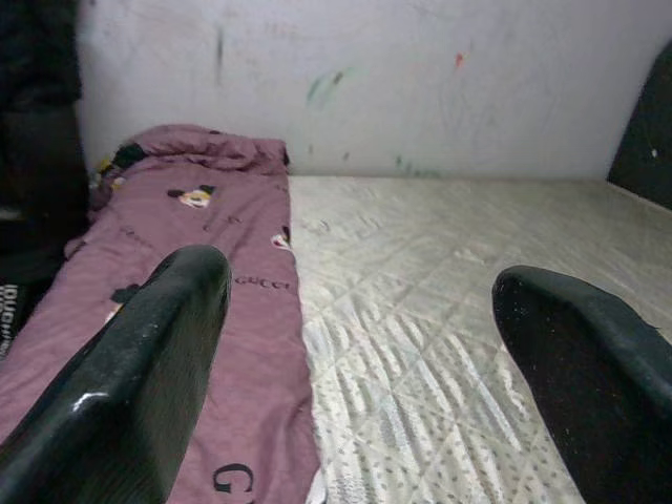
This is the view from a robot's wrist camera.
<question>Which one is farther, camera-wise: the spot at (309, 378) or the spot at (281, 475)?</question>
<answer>the spot at (309, 378)</answer>
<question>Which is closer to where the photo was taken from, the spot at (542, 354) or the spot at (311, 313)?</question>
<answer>the spot at (542, 354)</answer>
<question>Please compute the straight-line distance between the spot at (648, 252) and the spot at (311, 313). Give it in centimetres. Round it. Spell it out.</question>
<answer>ninety-one centimetres</answer>
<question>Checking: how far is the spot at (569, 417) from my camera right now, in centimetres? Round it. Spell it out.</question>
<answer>seven centimetres</answer>
